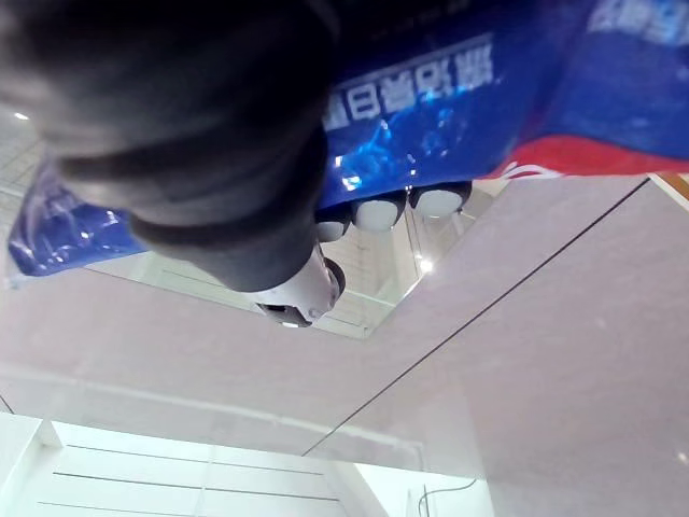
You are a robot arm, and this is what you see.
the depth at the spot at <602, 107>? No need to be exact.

The depth is 6 cm.

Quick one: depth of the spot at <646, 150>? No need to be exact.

Approximately 7 cm.

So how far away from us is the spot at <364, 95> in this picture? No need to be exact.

Estimated at 7 cm.

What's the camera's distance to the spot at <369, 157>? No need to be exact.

About 8 cm from the camera.

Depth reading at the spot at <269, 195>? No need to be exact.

Somewhere near 6 cm.

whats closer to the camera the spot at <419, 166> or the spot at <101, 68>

The spot at <101, 68>, by the look of it.

